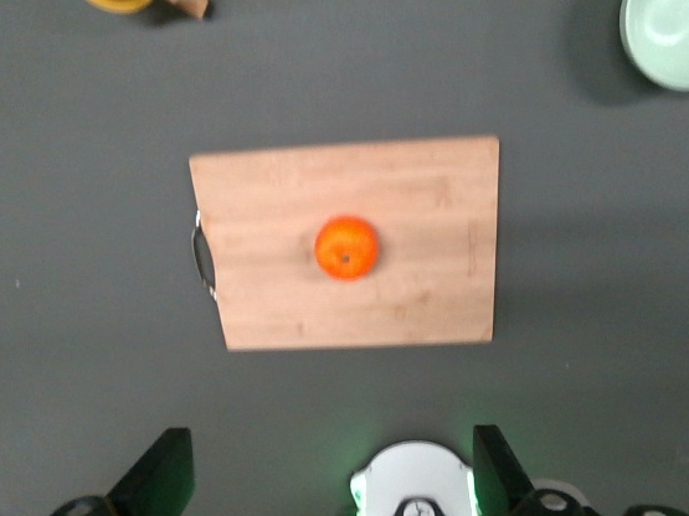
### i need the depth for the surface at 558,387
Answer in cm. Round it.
Approximately 60 centimeters.

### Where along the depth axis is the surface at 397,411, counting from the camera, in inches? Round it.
25 inches from the camera.

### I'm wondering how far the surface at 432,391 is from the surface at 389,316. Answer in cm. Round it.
My estimate is 13 centimeters.

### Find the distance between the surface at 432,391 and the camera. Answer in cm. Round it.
Looks like 62 centimeters.

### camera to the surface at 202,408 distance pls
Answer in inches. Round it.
Its depth is about 26 inches.

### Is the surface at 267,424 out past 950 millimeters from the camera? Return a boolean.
False

